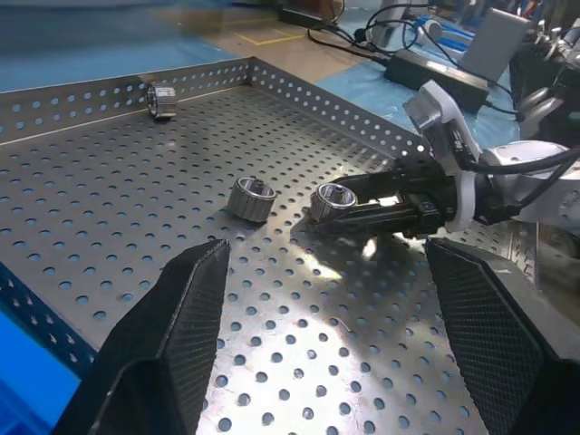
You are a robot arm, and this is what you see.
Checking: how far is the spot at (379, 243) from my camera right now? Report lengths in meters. 0.295 m
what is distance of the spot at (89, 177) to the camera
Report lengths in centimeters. 26.9 cm
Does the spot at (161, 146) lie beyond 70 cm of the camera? Nope
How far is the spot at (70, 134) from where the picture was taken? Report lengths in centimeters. 30.5 cm
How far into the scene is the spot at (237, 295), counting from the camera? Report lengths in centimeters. 21.8 cm
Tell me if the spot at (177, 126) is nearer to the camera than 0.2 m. Nope
